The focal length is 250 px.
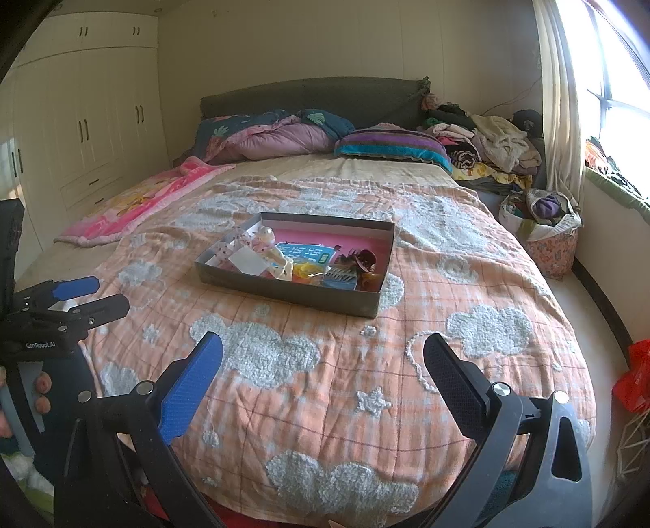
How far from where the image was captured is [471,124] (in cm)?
139.5

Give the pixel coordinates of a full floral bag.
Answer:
(544, 228)

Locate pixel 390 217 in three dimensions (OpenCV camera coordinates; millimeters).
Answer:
(162, -117, 576)

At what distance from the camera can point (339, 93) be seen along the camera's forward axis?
5.775ft

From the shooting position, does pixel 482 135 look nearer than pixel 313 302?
No

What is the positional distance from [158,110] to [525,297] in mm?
3421

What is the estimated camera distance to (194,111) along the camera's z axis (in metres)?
2.084

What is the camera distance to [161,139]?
2.233 m

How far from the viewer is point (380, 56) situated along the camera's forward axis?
1.599 m

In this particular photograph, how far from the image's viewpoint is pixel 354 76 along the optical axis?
1.755 meters

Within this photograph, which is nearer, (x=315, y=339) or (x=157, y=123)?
(x=315, y=339)

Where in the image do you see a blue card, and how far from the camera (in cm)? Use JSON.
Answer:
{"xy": [307, 253], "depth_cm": 44.7}

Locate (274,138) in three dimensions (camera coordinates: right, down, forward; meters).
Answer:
(-0.289, -0.758, 1.325)

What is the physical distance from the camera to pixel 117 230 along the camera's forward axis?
0.626 m

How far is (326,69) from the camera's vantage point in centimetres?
175.9

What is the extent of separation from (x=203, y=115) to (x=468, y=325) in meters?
2.736

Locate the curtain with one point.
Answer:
(557, 81)

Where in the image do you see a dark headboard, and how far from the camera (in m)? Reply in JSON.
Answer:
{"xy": [317, 96], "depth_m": 1.802}

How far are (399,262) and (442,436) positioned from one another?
0.289 meters

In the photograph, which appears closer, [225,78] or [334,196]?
[334,196]

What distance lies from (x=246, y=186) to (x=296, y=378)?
736 mm
